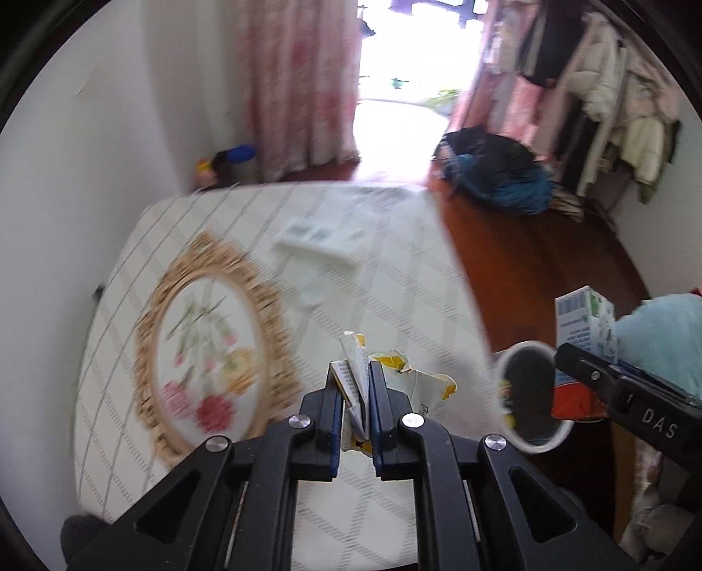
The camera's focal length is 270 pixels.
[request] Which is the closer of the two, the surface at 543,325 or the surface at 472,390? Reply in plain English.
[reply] The nearer one is the surface at 472,390.
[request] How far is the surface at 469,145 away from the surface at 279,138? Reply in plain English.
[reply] Somewhere around 90.6 cm.
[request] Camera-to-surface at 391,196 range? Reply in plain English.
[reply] It's about 44.8 cm away.
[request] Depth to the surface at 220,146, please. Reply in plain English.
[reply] I'd estimate 115.7 cm.
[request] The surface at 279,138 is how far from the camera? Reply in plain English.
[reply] Roughly 96.6 cm.
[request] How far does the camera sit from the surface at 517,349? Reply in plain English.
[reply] 49.0 cm or so.
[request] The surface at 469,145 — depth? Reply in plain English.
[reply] Close to 109.3 cm.
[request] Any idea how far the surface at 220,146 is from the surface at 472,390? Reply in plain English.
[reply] They're about 153.6 cm apart.
